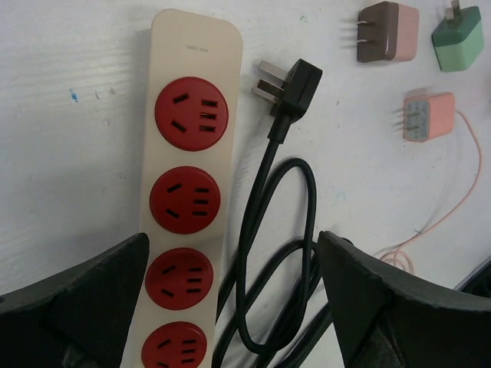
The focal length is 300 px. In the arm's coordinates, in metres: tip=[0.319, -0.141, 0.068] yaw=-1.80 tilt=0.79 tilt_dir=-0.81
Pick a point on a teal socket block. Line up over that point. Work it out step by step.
Teal socket block: at (457, 37)
Where the gripper would land: (215, 222)
Gap right in the picture ≈ 0.252 m
Gap up in the picture ≈ 0.135 m
Picture right, in the arm's axes = (cos(yaw), sin(yaw)) = (cos(-1.80), sin(-1.80)) = (-0.227, -0.974)
Picture up, in the arm's axes = (-sin(yaw), cos(yaw)) = (0.974, -0.227)
Move = gap right × picture right + gap up × picture up = 0.252 × (-0.227, -0.974) + 0.135 × (0.974, -0.227) = (0.074, -0.276) m
Target = tip + move = (0.319, -0.141) + (0.074, -0.276) = (0.393, -0.417) m
Distance to move = √(0.074² + (-0.276)²) = 0.286 m
Lined up before moving (within 0.02 m)? 0.286 ≥ 0.02, so no
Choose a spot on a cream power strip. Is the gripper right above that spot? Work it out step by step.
Cream power strip: at (196, 49)
Where the gripper would land: (215, 222)
Gap right in the picture ≈ -0.008 m
Gap up in the picture ≈ 0.091 m
Picture right, in the arm's axes = (cos(yaw), sin(yaw)) = (cos(-1.80), sin(-1.80)) = (-0.227, -0.974)
Picture up, in the arm's axes = (-sin(yaw), cos(yaw)) = (0.974, -0.227)
Move = gap right × picture right + gap up × picture up = -0.008 × (-0.227, -0.974) + 0.091 × (0.974, -0.227) = (0.090, -0.013) m
Target = tip + move = (0.319, -0.141) + (0.090, -0.013) = (0.409, -0.154) m
Distance to move = √(0.090² + (-0.013)²) = 0.091 m
Lined up (within 0.02 m)? 0.091 ≥ 0.02, so no
